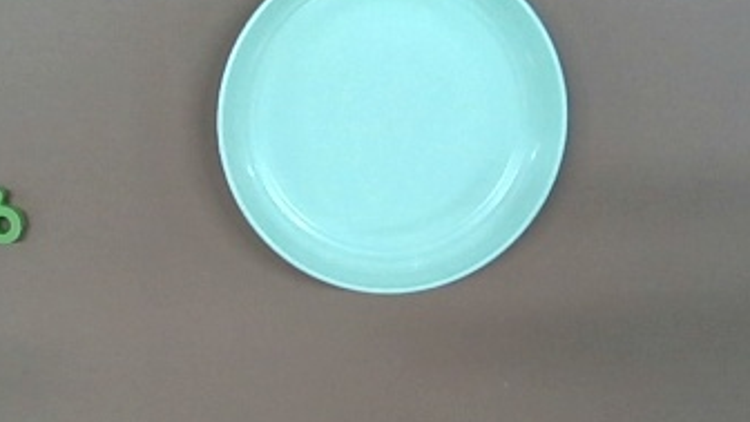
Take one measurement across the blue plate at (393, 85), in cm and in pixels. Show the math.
True span ≈ 19.7 cm
Opposite edges: (219, 117), (565, 117)
Apparent span = 565 − 219 = 346 px
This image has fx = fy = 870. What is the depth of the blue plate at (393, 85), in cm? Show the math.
Depth = focal length × true span ÷ apparent span = 870 × 19.7 ÷ 346 = 49.5 cm
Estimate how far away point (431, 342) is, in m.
0.555
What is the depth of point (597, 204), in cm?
53.0
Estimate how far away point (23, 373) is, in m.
0.560
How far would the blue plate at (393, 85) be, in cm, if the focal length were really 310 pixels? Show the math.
Depth = focal length × true span ÷ apparent span = 310 × 19.7 ÷ 346 = 17.7 cm
